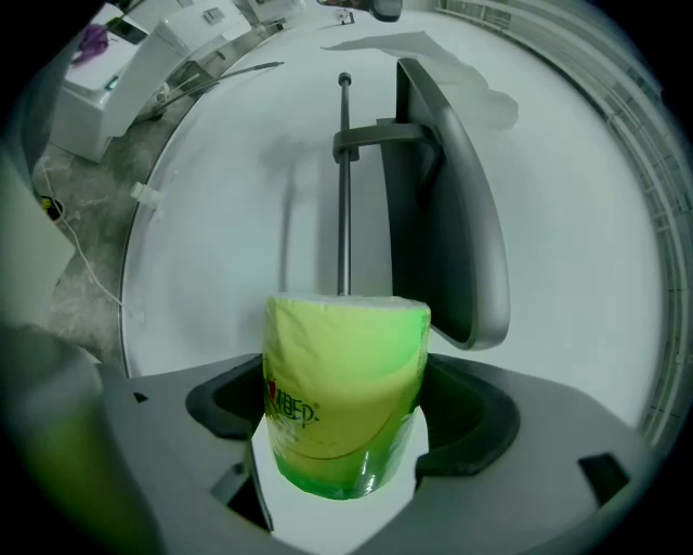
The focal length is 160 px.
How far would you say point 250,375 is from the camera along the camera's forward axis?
72 mm

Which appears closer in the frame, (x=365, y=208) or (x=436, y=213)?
(x=436, y=213)

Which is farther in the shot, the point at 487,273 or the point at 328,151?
the point at 328,151

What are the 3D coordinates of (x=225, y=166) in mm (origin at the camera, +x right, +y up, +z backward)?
(-243, 222, -252)

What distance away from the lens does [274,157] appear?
9.05 inches

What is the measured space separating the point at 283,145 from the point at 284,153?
0.023 m

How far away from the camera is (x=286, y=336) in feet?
0.226

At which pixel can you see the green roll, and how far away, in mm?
(344,391), 62 mm

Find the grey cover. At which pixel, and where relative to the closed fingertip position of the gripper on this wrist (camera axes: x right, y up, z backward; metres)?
(449, 207), offset (0.071, 0.095, 0.020)

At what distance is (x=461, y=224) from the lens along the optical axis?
0.256 ft

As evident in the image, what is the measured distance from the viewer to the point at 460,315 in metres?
0.080

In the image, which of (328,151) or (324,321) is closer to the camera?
(324,321)

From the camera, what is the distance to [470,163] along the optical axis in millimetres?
69

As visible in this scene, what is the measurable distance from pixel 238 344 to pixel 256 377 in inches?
6.38

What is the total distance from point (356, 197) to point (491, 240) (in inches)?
6.34

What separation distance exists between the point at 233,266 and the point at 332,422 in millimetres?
236

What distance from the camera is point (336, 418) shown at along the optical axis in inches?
2.38

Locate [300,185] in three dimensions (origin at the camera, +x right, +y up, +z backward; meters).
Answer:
(-0.064, 0.128, -0.212)

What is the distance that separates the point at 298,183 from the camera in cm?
21.3
